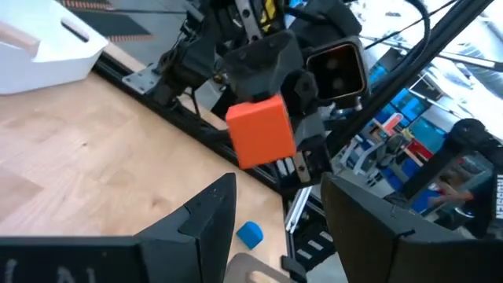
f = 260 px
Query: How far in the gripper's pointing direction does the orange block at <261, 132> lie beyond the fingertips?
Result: 0.029 m
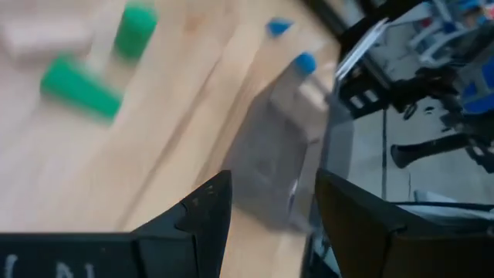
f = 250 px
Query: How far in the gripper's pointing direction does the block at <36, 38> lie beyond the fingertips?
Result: 0.133 m
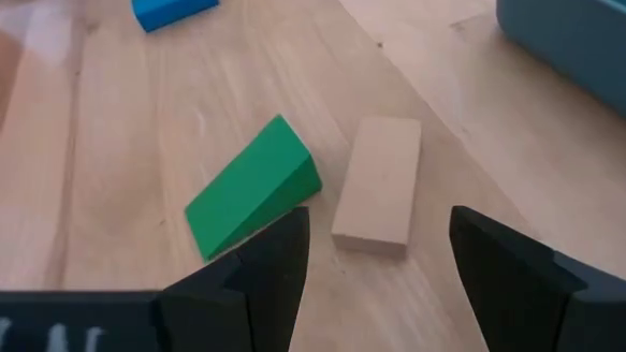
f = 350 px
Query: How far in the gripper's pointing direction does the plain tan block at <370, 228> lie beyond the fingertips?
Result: 0.017 m
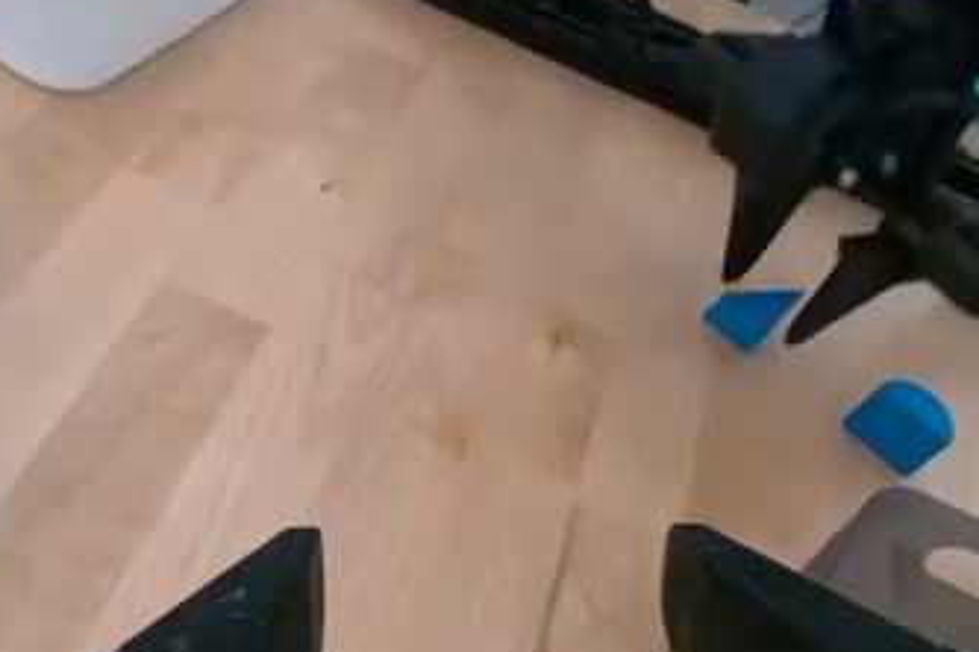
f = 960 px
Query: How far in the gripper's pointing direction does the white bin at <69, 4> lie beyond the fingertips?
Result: 0.333 m
